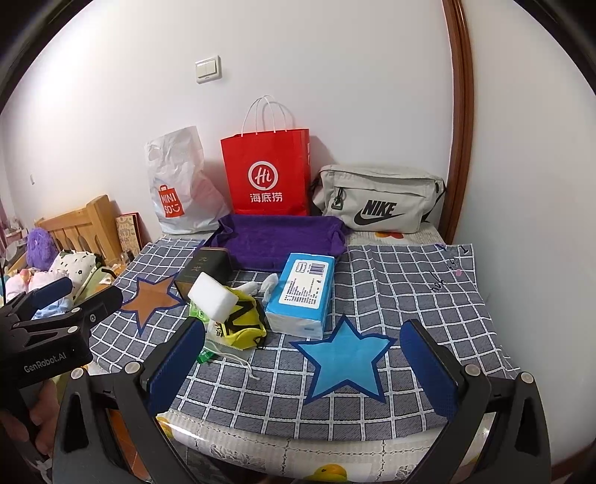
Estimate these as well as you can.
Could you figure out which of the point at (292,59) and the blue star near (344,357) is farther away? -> the point at (292,59)
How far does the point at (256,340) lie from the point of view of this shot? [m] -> approximately 0.336 meters
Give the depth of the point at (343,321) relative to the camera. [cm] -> approximately 38.4 centimeters
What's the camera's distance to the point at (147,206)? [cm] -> approximately 81.8 centimeters
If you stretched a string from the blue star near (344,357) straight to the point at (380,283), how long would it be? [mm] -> approximately 187 millimeters
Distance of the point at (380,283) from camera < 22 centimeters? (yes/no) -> no
